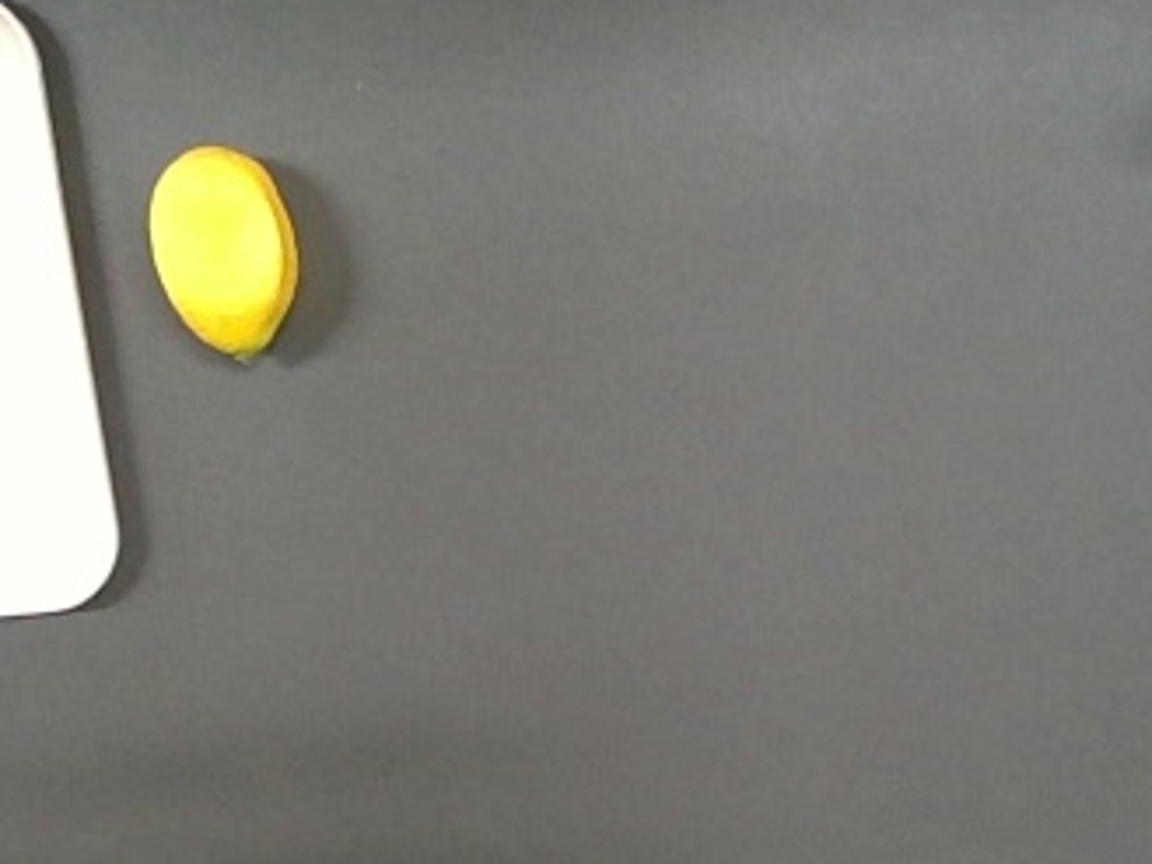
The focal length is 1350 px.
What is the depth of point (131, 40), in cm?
57.1
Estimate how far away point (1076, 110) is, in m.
0.576
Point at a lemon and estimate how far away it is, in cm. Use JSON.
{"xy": [222, 232], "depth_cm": 54.5}
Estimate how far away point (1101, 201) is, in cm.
58.2
